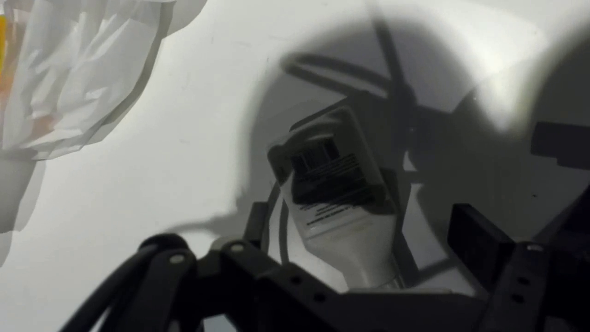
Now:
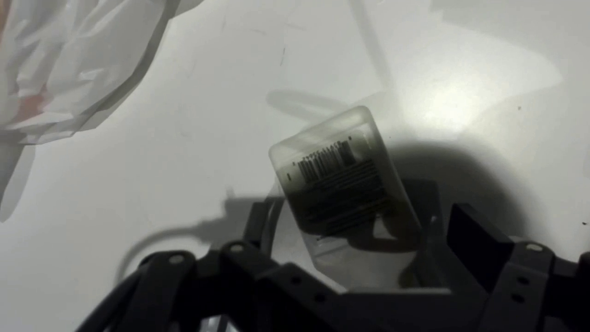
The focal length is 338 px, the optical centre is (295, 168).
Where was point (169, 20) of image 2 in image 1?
[162, 39]
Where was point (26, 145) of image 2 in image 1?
[37, 160]
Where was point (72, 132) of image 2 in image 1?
[80, 146]
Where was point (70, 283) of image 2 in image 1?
[89, 284]
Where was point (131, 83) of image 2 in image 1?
[132, 98]
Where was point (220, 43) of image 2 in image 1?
[211, 57]
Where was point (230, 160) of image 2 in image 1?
[228, 162]
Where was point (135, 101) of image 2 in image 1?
[137, 114]
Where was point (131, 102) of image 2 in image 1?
[133, 115]
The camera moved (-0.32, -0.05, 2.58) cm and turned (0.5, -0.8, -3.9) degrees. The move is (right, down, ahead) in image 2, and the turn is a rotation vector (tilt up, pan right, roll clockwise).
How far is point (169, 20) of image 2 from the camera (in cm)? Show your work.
Match in image 1: (162, 39)
Lens distortion: small
Corrected for the turn = (162, 39) rotated by (-0.5, 0.8, 3.9) degrees = (177, 35)
Parallax in y = 35 − 20 = 15 px
Pixels from centre = 35 − 168 = -133 px
Depth = (focal length × move down − pixels from centre × move ahead) ÷ parallax = (338 × (-0.05) − (-133) × 2.58) ÷ 15 = (-16.9 − (-343.14)) ÷ 15 = 326.24 ÷ 15 = 21.7 cm
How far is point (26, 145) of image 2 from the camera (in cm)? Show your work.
Match in image 1: (37, 160)
Lens distortion: small
Corrected for the turn = (37, 160) rotated by (-0.5, 0.8, 3.9) degrees = (46, 146)
Parallax in x = 46 − 26 = 20 px
Pixels from centre = 46 − 295 = -249 px
Depth = (focal length × move right − pixels from centre × move ahead) ÷ parallax = (338 × (-0.32) − (-249) × 2.58) ÷ 20 = (-108.16 − (-642.42)) ÷ 20 = 534.26 ÷ 20 = 26.7 cm
